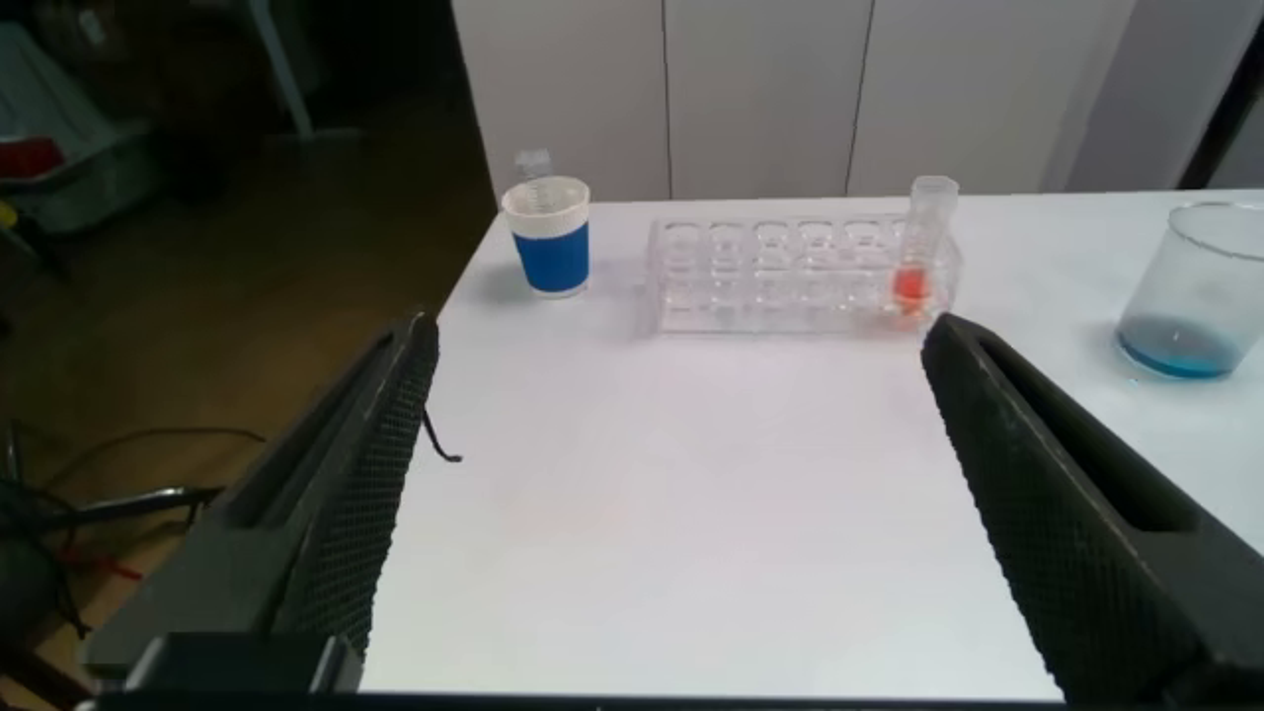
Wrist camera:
The real-world length of the blue-and-white paper cup comes to approximately 11 cm.
The breadth of the blue-and-white paper cup is about 6 cm.
The estimated depth of the blue-and-white paper cup from the camera is 58 cm.
